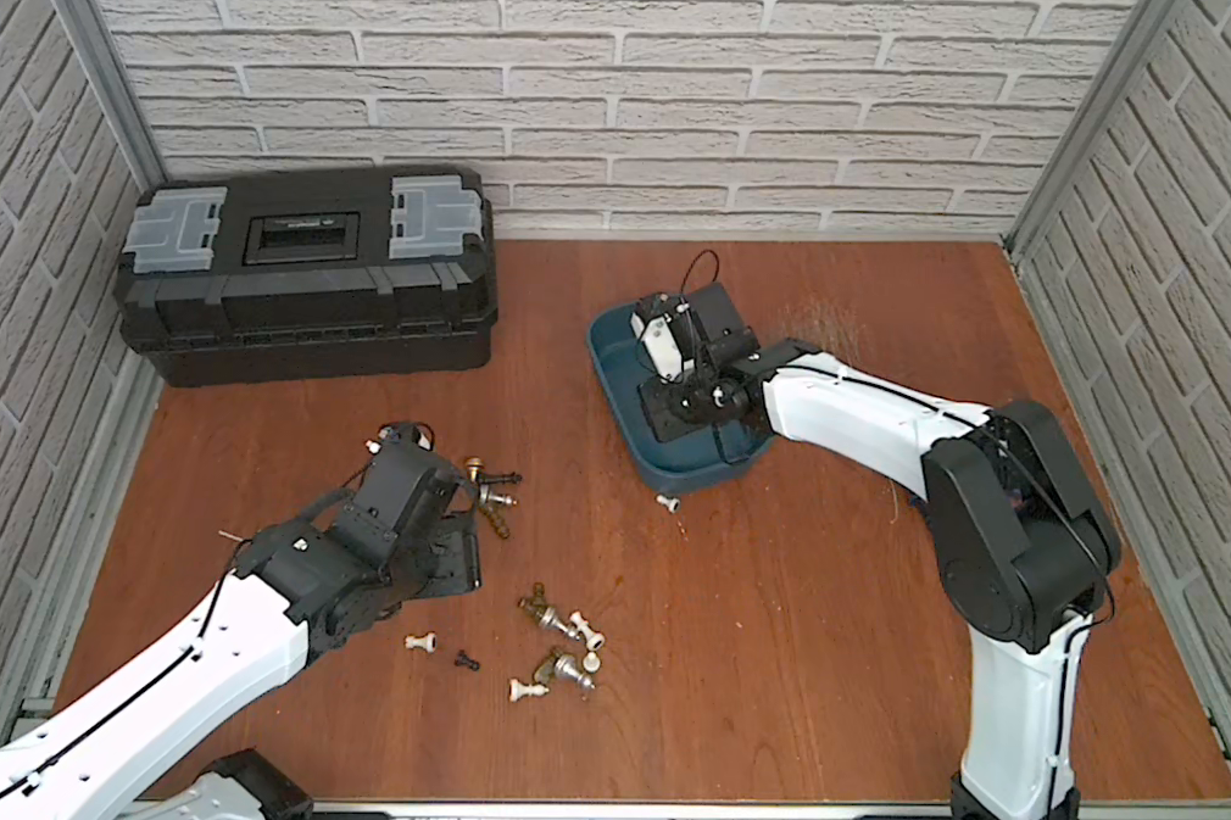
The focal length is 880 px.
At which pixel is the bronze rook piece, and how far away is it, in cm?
(542, 673), 85.0 cm
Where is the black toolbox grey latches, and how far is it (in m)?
(345, 268), 0.955 m
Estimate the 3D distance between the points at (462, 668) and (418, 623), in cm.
6.7
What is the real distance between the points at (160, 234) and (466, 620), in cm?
53.8
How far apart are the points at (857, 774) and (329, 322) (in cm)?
69.2
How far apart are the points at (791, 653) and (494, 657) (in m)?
0.295
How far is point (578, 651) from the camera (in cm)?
86.8
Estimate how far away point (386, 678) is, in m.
0.855
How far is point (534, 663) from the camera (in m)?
0.861
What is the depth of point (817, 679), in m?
0.863
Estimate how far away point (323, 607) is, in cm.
54.4
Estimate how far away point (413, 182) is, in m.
1.040
